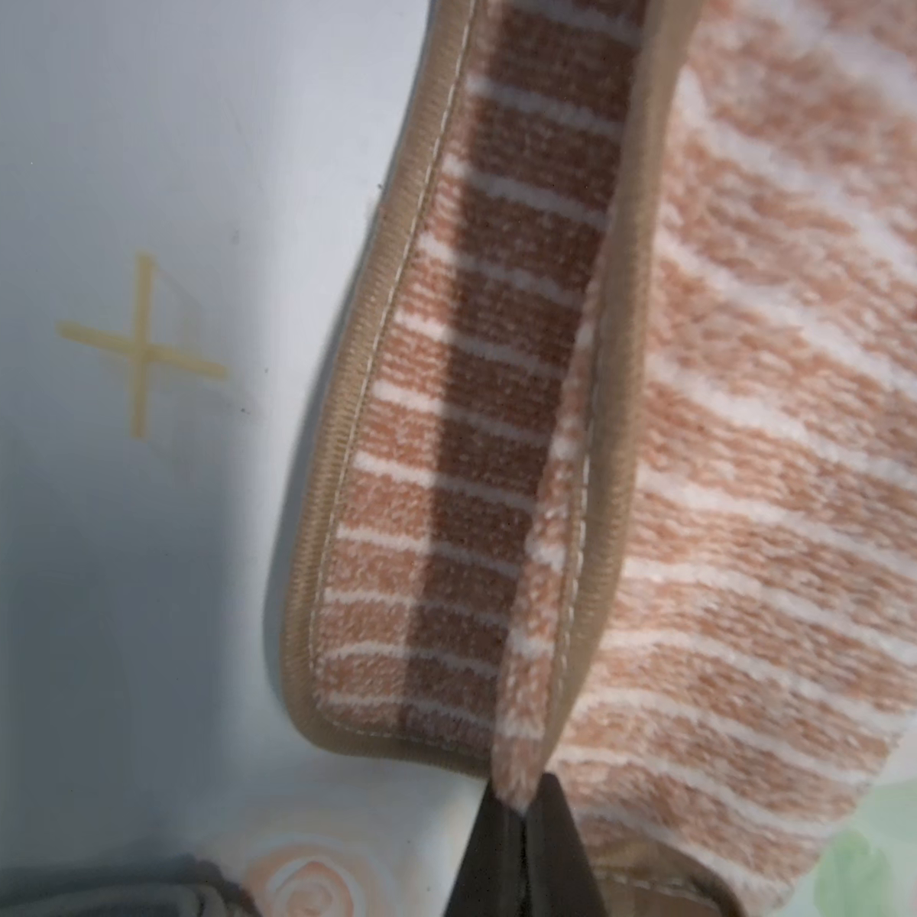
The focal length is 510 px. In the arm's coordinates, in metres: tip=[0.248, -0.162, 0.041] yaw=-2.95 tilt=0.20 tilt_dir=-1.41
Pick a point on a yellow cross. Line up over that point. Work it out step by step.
Yellow cross: pixel (134, 348)
Going straight down, the gripper lands at: (527, 673)
Error right in the image ≈ -0.076 m
Error up in the image ≈ 0.071 m
Image right, in the arm's axes = (cos(yaw), sin(yaw)) = (cos(-2.95), sin(-2.95)) = (-0.982, -0.190)
Image up, in the arm's axes = (-sin(yaw), cos(yaw)) = (0.190, -0.982)
Move = error right × image right + error up × image up = -0.076 × (-0.982, -0.190) + 0.071 × (0.190, -0.982) = (0.088, -0.055) m
New position = tip + move = (0.248, -0.162) + (0.088, -0.055) = (0.336, -0.217) m
Distance to move = √(0.088² + (-0.055)²) = 0.104 m
Lined up before moving (within 0.02 m)? 0.104 ≥ 0.02, so no
